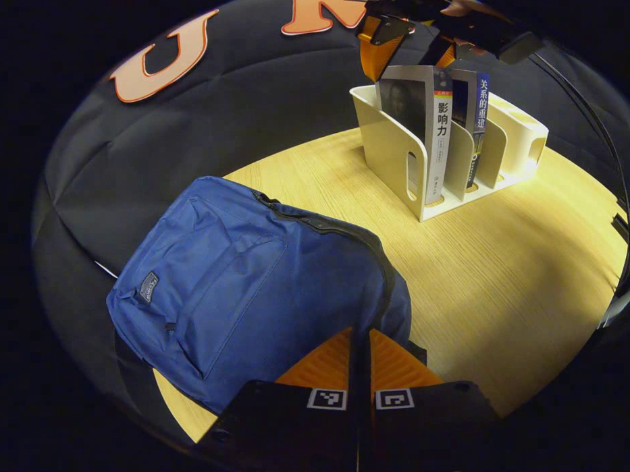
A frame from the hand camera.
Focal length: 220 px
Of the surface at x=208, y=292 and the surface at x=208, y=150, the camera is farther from the surface at x=208, y=150.
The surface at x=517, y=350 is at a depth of 12.4 cm.
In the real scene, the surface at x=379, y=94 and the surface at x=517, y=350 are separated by 48.4 cm, point to point.
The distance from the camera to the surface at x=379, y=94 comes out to 29.3 cm.
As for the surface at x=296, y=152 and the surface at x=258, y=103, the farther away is the surface at x=296, y=152.
